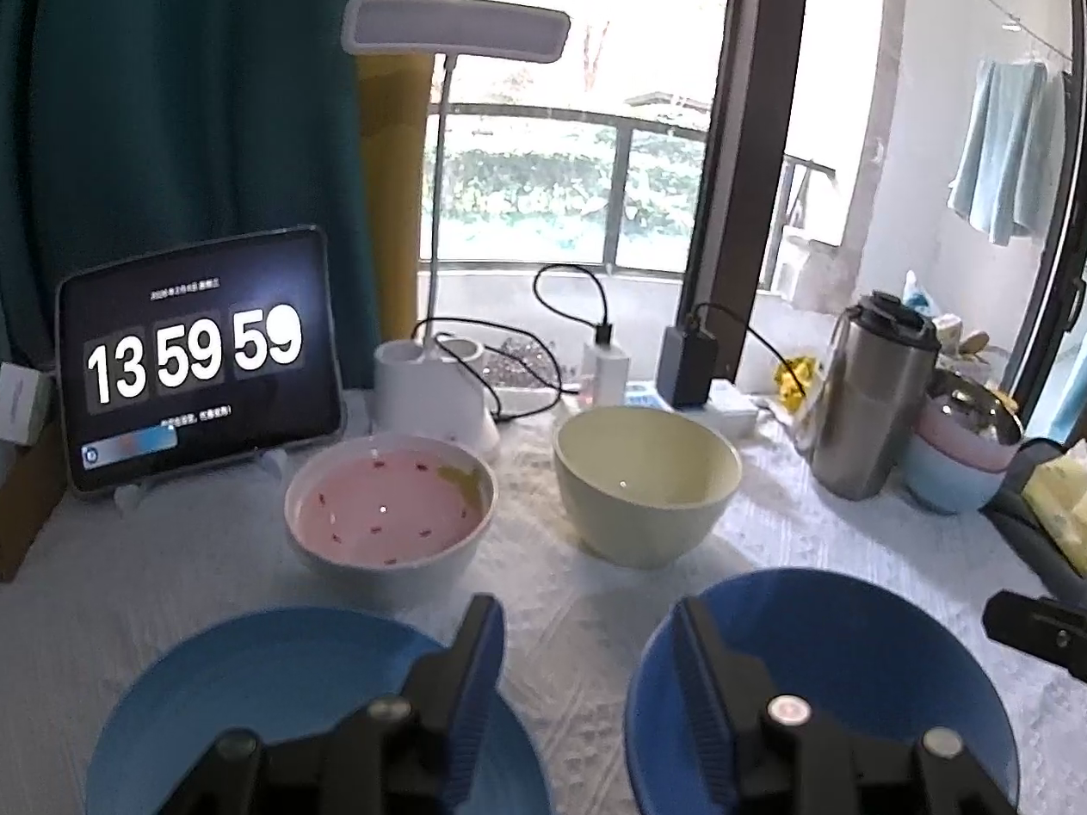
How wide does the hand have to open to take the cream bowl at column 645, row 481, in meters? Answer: about 0.114 meters
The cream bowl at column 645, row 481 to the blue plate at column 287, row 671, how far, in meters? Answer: about 0.267 meters
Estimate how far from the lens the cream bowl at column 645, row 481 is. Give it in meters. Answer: about 0.379 meters
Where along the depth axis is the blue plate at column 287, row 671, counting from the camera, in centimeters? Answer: about 21.3 centimeters
